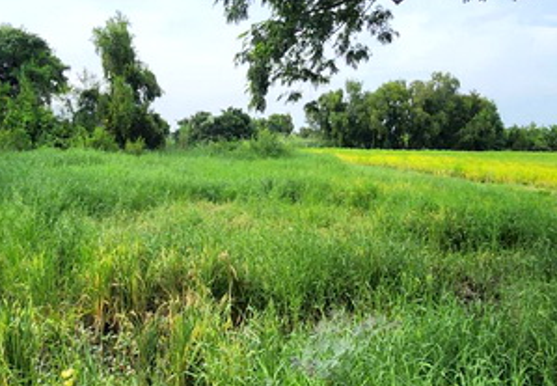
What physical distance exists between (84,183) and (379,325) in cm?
657

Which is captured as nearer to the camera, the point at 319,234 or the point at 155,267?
the point at 155,267

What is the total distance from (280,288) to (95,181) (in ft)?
19.4

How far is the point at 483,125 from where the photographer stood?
50.7 metres

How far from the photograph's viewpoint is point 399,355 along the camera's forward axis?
260cm

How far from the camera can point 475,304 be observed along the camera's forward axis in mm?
3455

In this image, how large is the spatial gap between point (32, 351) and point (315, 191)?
6.89 meters

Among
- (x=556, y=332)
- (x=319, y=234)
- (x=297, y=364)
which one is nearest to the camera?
(x=297, y=364)

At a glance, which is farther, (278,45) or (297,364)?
(278,45)

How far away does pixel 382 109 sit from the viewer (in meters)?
50.6

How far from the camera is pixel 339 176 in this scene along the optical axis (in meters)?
12.8

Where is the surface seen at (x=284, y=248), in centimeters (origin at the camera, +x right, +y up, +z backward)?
(-2, -59, -447)

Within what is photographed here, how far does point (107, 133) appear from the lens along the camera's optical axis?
1974cm

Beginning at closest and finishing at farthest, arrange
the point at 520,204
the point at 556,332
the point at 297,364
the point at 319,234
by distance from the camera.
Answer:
1. the point at 297,364
2. the point at 556,332
3. the point at 319,234
4. the point at 520,204

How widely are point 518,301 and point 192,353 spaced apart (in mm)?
2569

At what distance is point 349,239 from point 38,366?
355 cm

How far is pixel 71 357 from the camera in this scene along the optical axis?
2373 millimetres

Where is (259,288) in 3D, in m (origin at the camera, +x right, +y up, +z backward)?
(-0.24, -0.86, -3.80)

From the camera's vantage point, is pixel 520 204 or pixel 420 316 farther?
pixel 520 204

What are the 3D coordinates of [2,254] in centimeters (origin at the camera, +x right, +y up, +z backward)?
(-264, -58, -347)

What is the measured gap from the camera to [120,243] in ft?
13.6

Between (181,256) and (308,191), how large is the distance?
202 inches

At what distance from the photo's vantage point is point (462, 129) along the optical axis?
2039 inches
